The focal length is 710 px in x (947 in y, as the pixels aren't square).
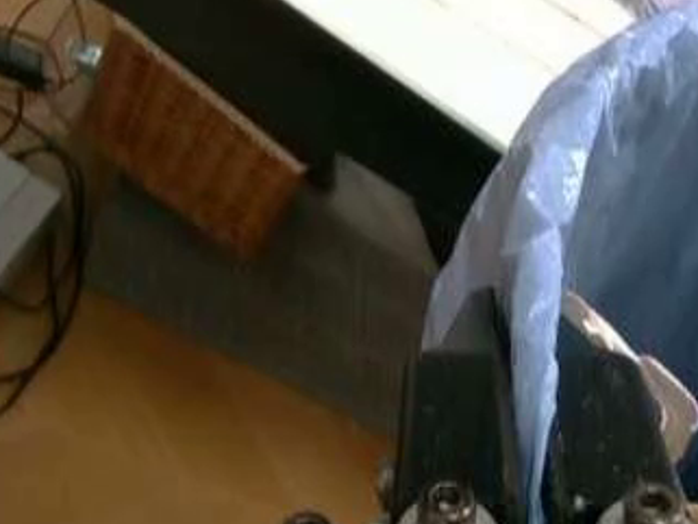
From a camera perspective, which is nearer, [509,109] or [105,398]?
[509,109]

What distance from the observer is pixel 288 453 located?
1133mm

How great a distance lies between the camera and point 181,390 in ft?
3.633

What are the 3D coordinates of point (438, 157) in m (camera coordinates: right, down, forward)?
(0.040, -0.034, 0.305)

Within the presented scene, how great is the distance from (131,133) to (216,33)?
81.7cm

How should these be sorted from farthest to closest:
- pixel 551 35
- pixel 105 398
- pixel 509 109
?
pixel 105 398, pixel 551 35, pixel 509 109

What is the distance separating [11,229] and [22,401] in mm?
191

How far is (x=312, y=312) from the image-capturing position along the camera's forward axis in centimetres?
117.7

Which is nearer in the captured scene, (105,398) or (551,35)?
(551,35)

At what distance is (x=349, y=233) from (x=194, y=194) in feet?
1.075

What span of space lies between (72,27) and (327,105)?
1.245 meters

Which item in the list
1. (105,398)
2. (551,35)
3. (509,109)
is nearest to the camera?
(509,109)

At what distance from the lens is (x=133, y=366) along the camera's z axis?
1089mm

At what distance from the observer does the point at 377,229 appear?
138.2 centimetres

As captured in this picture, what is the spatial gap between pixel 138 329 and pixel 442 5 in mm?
877

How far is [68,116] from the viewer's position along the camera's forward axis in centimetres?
128.8

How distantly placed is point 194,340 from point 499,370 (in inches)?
42.96

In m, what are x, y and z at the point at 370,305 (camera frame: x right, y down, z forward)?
(0.044, 0.058, 1.256)

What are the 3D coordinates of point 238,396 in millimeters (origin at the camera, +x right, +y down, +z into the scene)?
(-171, 162, 1148)

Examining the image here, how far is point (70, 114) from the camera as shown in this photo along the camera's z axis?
1.293 m

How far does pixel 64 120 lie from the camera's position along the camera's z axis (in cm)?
128.2

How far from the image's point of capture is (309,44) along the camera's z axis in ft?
0.937
